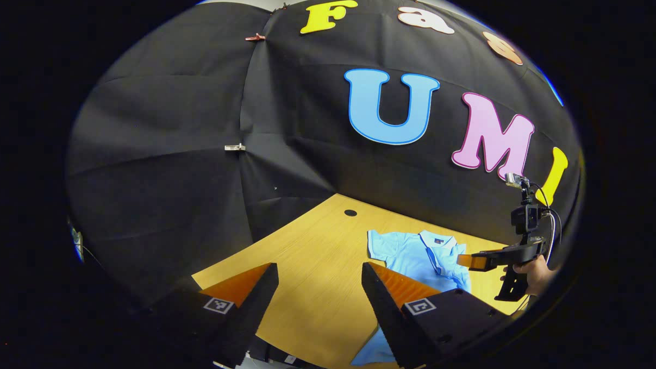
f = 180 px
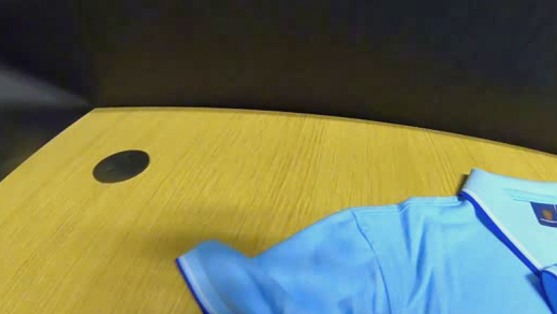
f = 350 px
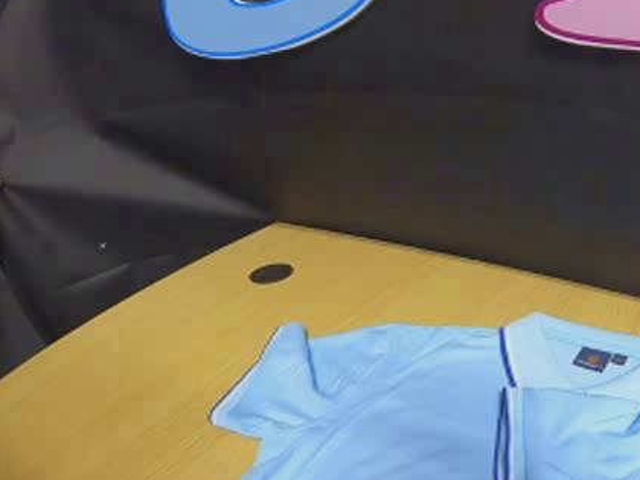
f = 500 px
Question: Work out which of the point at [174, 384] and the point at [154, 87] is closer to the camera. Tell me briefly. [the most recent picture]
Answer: the point at [174, 384]

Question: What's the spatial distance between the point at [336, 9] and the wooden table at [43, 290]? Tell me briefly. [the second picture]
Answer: Approximately 31.1 cm.

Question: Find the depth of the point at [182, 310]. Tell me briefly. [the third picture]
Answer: That's 55.8 cm.

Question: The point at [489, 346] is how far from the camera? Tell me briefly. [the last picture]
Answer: I'd say 38.9 cm.

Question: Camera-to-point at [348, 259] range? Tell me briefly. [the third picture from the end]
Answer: It's 43.3 cm away.

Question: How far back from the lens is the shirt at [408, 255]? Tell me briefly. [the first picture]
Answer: It's 47.5 cm away.

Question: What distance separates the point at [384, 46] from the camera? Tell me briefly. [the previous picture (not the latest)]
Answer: Approximately 27.0 cm.

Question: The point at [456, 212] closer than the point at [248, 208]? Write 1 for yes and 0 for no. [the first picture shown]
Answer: 1

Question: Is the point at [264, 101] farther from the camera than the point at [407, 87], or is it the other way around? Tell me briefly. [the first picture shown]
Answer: It would be the point at [264, 101].

